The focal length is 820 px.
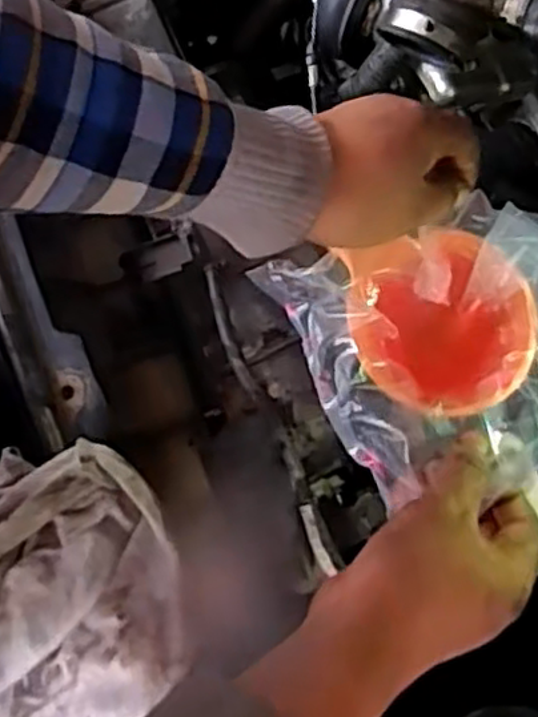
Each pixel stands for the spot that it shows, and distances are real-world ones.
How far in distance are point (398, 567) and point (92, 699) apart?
21.6 cm

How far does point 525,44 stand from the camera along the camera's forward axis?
0.636 metres

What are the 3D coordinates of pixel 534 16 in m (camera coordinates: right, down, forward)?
(0.174, -0.222, 0.495)

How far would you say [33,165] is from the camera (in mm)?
314

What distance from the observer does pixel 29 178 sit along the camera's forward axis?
319 millimetres

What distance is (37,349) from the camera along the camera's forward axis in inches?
21.11

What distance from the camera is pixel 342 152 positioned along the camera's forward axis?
1.266 ft

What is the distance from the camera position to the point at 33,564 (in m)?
0.521

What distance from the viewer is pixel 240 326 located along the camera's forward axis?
2.097 feet

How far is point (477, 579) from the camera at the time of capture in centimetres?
41.5

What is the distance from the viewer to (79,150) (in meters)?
0.317

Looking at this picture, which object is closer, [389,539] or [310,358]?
[389,539]

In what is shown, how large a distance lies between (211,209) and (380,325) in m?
0.162

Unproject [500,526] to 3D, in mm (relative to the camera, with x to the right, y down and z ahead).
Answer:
(123, 83, 466)

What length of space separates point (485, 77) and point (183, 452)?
0.374 m

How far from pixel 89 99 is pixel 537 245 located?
0.936 feet

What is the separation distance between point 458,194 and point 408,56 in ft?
0.653

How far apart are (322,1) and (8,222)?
1.008 feet

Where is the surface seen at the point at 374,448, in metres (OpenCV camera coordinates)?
(0.061, 0.046, 0.493)
